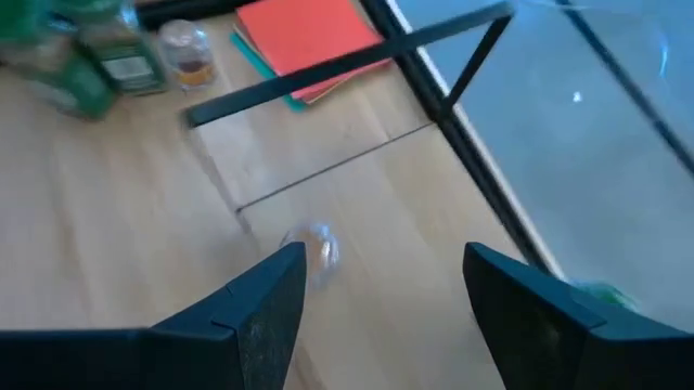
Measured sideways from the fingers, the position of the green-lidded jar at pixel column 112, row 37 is 0.210 meters left.
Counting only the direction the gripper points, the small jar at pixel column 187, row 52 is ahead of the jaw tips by 0.259 meters.
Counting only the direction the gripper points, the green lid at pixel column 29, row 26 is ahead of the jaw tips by 0.176 meters.
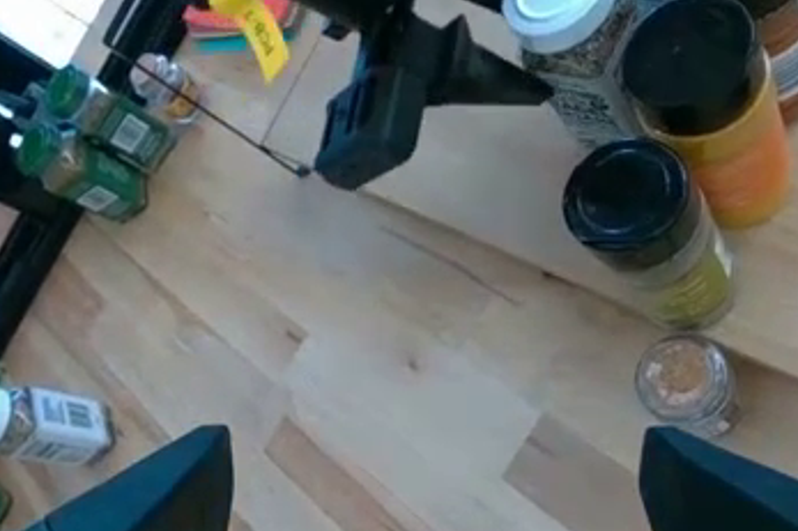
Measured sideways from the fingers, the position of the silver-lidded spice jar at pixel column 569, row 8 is 0.066 meters right.
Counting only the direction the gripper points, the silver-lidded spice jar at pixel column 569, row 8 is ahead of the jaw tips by 0.217 meters.
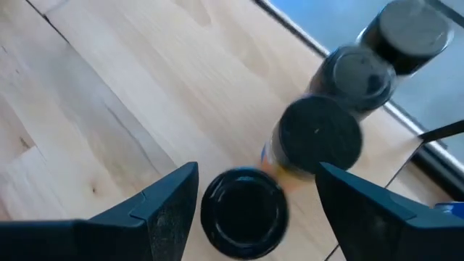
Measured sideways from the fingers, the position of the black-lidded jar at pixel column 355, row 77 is 0.059 meters right.
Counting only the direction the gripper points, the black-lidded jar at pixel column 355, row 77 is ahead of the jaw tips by 0.044 meters.
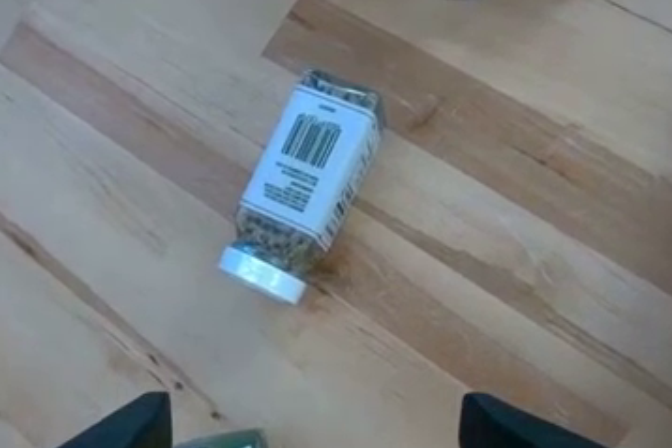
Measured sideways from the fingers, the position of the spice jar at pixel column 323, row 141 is 0.018 meters right.
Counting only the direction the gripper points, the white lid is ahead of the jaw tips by 0.179 meters.
